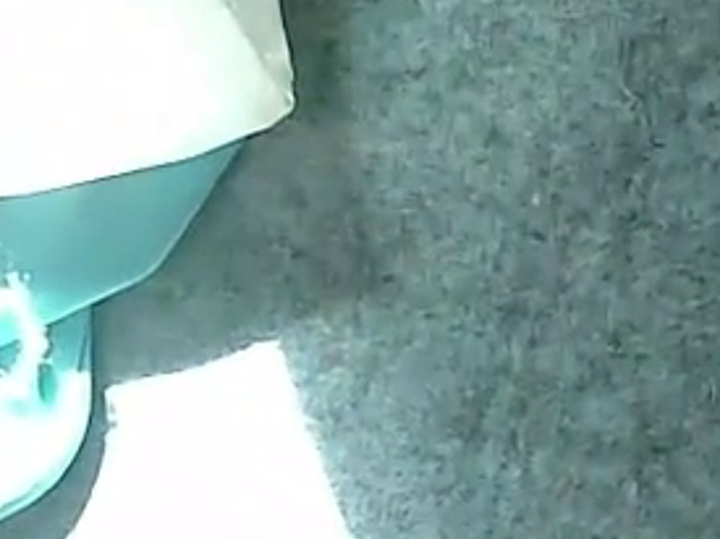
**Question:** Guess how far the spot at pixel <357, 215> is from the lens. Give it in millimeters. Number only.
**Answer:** 279

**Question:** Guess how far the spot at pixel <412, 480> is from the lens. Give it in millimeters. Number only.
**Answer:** 271

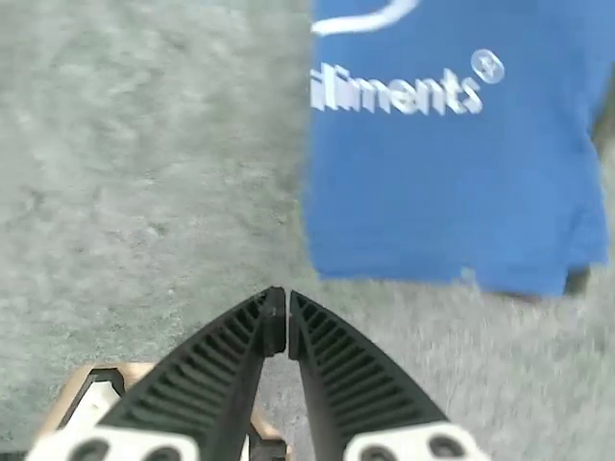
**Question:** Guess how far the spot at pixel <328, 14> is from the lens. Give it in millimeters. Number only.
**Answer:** 200

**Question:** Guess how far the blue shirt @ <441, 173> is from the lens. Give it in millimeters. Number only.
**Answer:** 212

